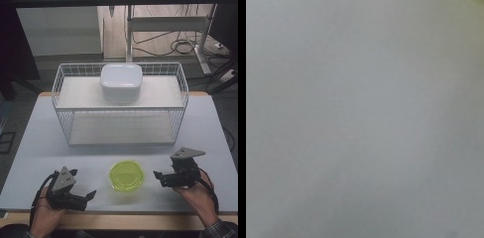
Input: What distance separates the spot at pixel (403,206) from the camera?
Output: about 14.7 centimetres
Input: Is the spot at pixel (297,146) nearer than 30 centimetres to the camera or not? (yes/no)
Output: yes
Input: How far back from the lens is the spot at pixel (423,128)?
Output: about 16.0 centimetres
